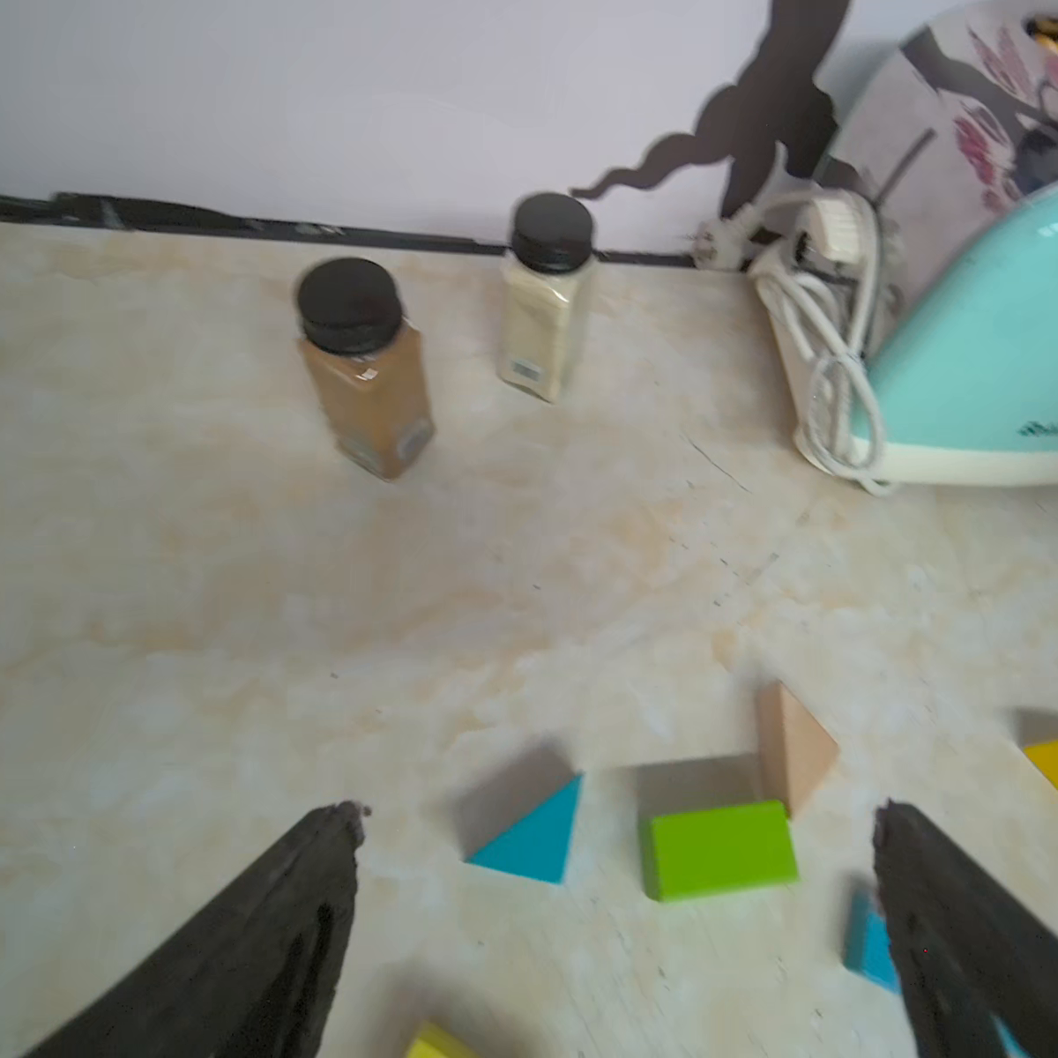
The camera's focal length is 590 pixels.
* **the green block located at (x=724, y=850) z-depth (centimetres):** 24.3
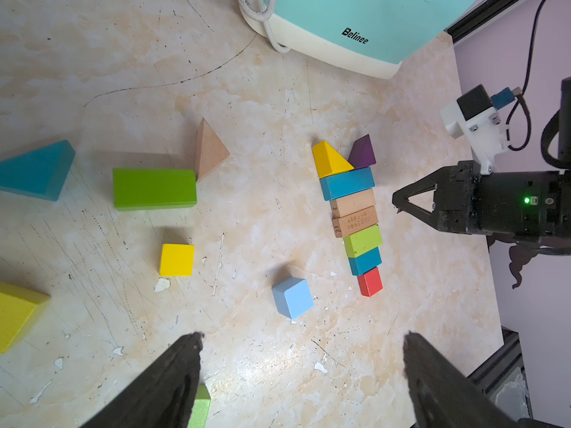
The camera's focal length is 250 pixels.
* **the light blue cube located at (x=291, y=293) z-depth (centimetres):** 25.6
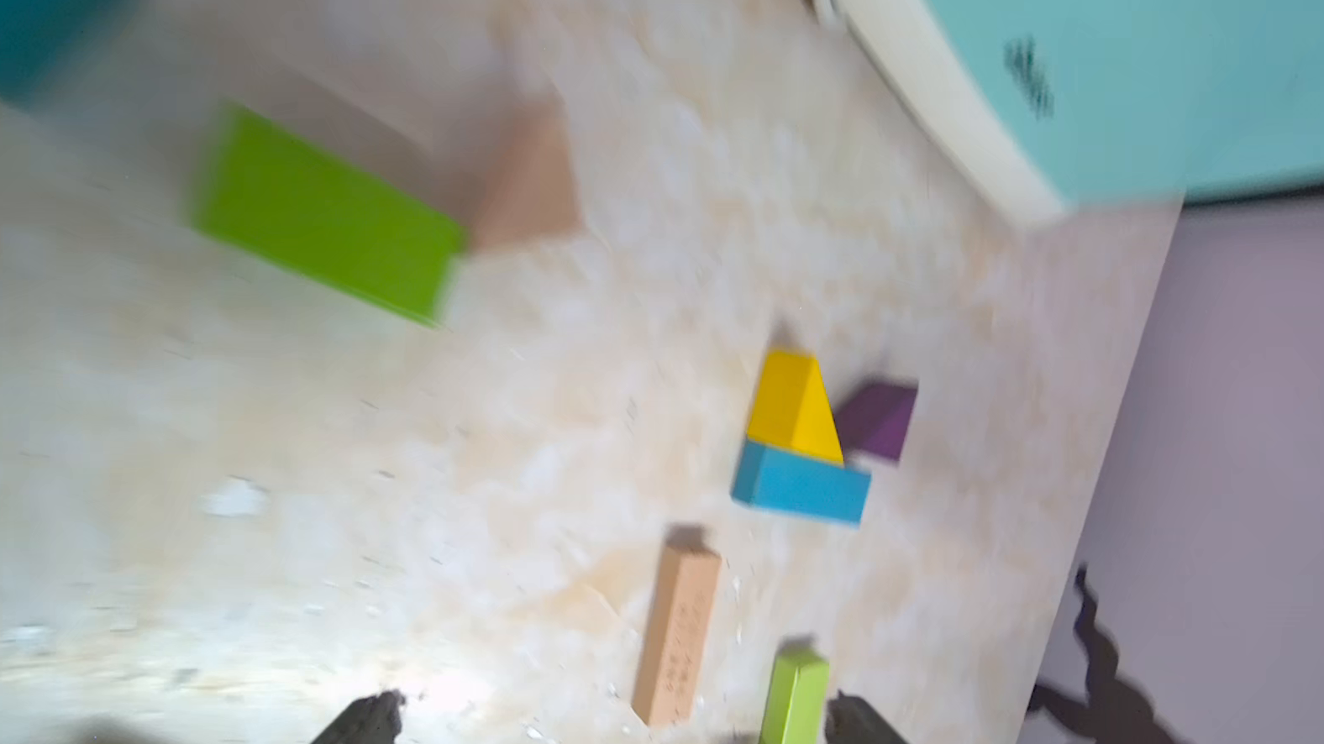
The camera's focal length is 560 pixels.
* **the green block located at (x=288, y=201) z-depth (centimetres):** 13.6
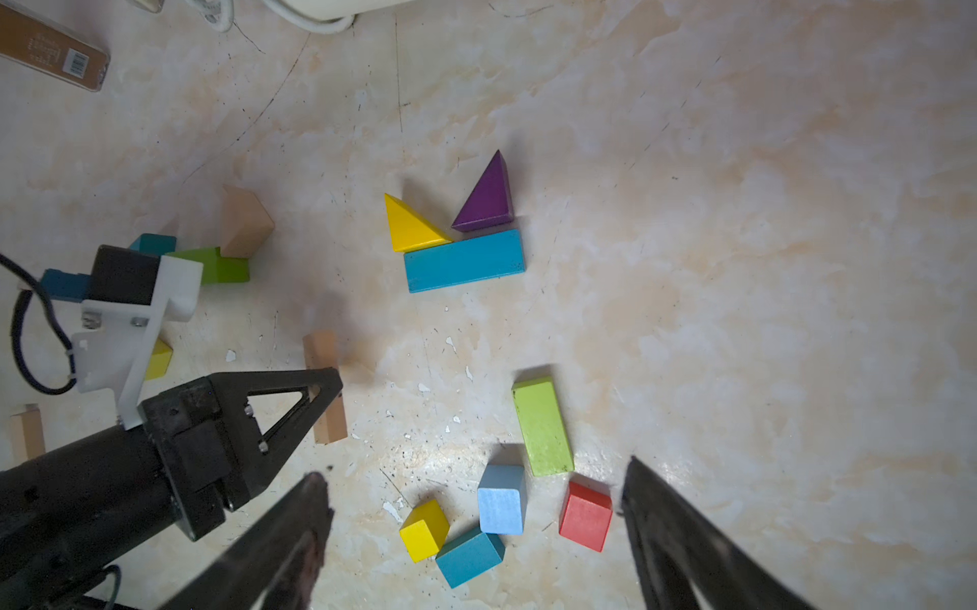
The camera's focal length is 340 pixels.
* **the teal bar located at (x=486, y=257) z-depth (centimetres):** 25.0
